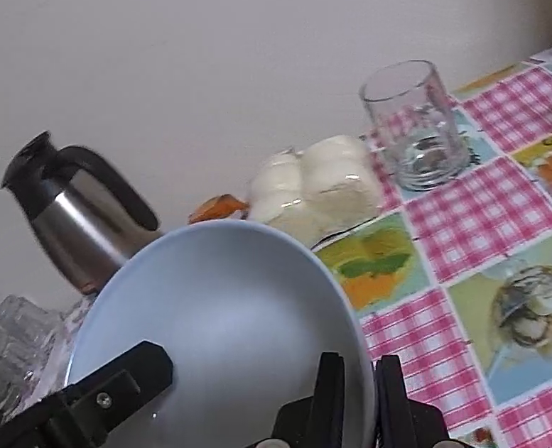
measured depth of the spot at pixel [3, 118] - 56.9cm
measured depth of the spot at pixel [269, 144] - 61.1cm
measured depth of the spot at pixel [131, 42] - 52.7cm
